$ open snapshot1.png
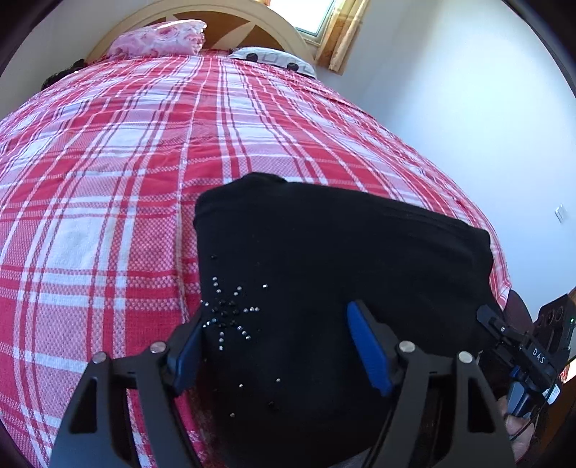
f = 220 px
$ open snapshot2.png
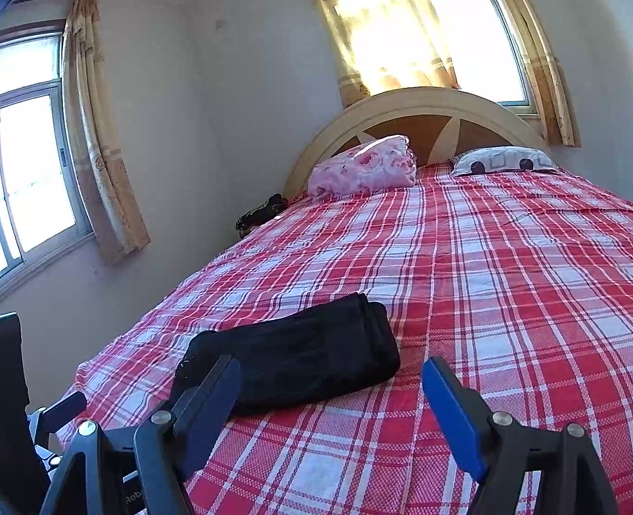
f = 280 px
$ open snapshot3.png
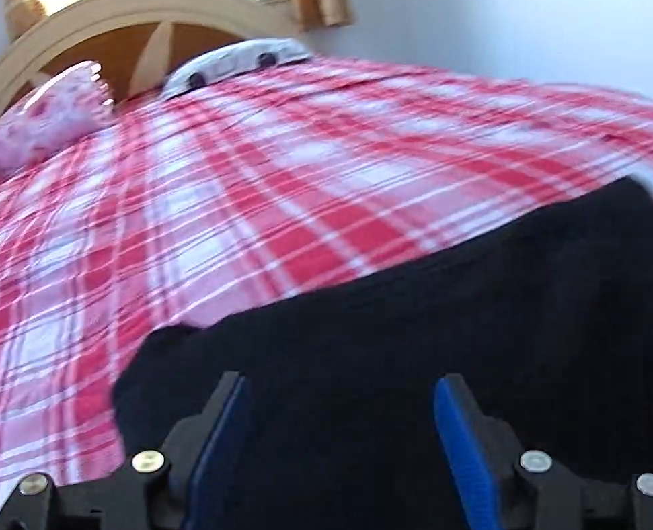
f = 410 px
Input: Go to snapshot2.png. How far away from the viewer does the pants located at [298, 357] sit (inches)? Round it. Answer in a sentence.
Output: Looking through the camera, the pants located at [298, 357] is about 13 inches away.
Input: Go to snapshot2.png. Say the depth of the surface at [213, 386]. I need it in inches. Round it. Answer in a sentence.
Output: The z-distance from the camera to the surface at [213, 386] is 3 inches.
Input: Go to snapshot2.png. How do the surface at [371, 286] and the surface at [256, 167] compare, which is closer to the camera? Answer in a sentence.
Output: Between the surface at [371, 286] and the surface at [256, 167], the one closer to the camera is the surface at [371, 286].
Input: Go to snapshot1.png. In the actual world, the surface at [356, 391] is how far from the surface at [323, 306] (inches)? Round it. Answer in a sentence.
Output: From the surface at [356, 391] to the surface at [323, 306] it is 2 inches.
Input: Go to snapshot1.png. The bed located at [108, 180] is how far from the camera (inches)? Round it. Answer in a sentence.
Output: From the lens, the bed located at [108, 180] is about 6 inches away.
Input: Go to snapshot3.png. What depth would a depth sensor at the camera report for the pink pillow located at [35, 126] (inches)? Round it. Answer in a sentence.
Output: The pink pillow located at [35, 126] lies at roughly 41 inches from the camera.
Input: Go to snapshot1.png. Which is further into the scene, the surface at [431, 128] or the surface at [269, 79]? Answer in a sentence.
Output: For the surface at [431, 128] versus the surface at [269, 79], the deeper object is the surface at [431, 128].
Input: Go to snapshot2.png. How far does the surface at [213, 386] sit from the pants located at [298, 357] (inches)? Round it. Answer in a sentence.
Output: Measured point to point, the pants located at [298, 357] and the surface at [213, 386] are 10 inches apart.
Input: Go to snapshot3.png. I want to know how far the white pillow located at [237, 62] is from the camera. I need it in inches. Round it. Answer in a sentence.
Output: The range from the camera to the white pillow located at [237, 62] is 54 inches.
